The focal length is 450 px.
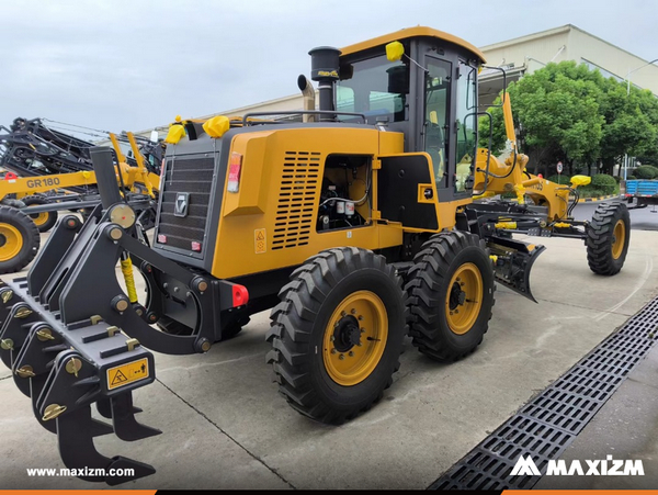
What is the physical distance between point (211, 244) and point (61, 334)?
1000 mm

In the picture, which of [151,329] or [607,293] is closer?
[151,329]

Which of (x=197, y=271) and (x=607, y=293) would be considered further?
(x=607, y=293)

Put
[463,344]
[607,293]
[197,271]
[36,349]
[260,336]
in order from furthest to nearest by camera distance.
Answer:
[607,293] → [260,336] → [463,344] → [197,271] → [36,349]

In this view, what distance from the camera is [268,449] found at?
9.35ft

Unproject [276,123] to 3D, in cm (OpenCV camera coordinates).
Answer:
(-40, -95, 344)

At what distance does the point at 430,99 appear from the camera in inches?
168

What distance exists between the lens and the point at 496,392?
3496 mm

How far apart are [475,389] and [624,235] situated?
530cm

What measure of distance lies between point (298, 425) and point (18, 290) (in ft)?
7.00

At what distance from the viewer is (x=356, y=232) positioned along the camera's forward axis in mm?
3918

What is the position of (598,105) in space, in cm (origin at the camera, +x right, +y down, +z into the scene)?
(1225, -644, 2048)

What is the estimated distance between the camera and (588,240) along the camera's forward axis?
6844mm

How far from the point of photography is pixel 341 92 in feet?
15.3

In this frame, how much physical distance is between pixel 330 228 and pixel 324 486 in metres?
2.01

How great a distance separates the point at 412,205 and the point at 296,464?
235 centimetres

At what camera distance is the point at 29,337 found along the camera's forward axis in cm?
250

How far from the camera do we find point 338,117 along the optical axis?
4.64 meters

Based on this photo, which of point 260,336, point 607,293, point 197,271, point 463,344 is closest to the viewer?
point 197,271

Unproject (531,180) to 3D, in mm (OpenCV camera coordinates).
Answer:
(2996, -991, 6664)

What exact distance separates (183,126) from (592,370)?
12.9ft

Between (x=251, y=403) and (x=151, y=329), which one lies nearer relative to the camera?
(x=151, y=329)

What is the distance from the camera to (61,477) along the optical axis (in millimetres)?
2643
